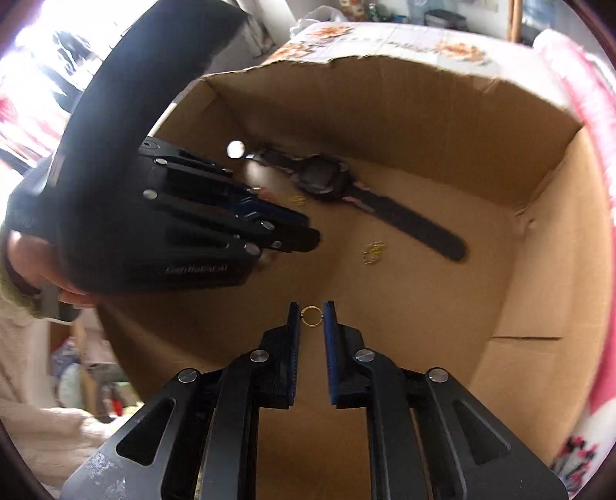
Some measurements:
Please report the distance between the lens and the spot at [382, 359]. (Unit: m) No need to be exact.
0.07 meters
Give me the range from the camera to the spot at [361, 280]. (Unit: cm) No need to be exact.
16 centimeters
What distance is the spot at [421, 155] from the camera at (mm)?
138 millimeters
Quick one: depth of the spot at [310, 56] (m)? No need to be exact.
0.26 meters
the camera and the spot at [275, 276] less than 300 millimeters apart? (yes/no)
yes
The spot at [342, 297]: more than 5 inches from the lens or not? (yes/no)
yes
